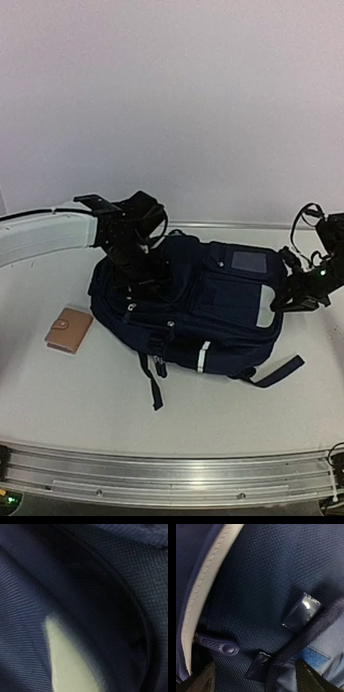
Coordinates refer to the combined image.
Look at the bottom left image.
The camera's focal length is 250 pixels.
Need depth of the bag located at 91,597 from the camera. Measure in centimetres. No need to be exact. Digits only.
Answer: 9
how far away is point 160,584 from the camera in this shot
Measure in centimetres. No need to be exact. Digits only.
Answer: 8
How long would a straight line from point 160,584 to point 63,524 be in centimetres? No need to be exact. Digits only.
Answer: 5
